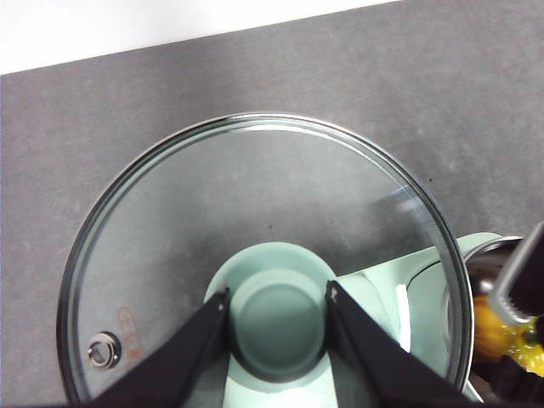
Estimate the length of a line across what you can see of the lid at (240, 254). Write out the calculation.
Actual size ≈ 15.0 cm
Edge pixels: (68, 261), (457, 246)
Size in pixels = √((457 − 68)² + (261 − 246)²) = 389 px
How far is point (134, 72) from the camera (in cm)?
51.6
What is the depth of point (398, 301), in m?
0.386
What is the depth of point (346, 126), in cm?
52.5
